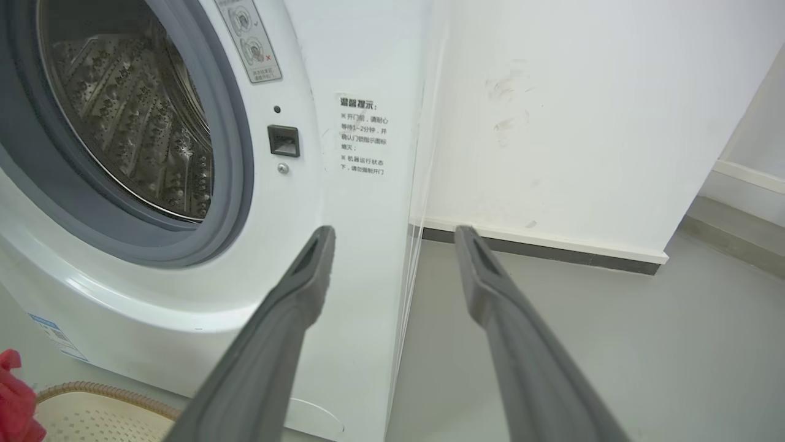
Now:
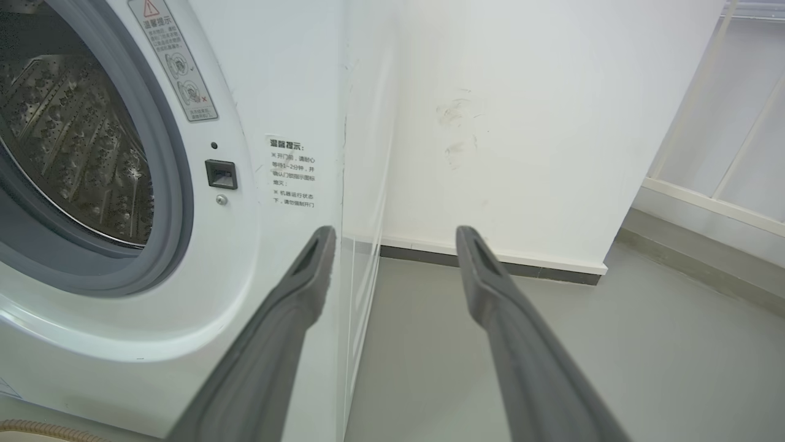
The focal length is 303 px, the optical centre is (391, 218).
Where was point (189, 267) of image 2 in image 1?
[248, 239]
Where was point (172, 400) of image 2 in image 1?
hidden
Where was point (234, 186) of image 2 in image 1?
[296, 154]
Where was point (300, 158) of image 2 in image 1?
[372, 119]
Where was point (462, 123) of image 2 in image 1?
[514, 97]
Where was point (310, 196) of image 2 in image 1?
[380, 162]
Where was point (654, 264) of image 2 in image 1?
[719, 255]
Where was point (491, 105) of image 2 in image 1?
[547, 77]
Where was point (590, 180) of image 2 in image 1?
[656, 160]
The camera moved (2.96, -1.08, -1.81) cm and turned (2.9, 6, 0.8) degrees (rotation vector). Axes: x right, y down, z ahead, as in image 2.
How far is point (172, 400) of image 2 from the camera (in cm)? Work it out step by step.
Match in image 1: hidden, so can't triangulate
Depth ~ 38.1 cm
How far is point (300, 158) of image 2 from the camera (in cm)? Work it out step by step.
Match in image 1: (372, 119)
Lens distortion: small
With the camera's turn undone = (372, 119) rotated by (-2.9, -6, -0.8) degrees = (339, 135)
Parallax in x = 339 - 300 = 39 px
Pixels from centre = 339 - 391 = -52 px
Depth = (focal length * move right - pixels from centre * move ahead) / parallax = (303 * 2.96 - (-52) * (-1.81)) / 39 = (896.88 - 94.12) / 39 = 802.76 / 39 = 20.6 cm
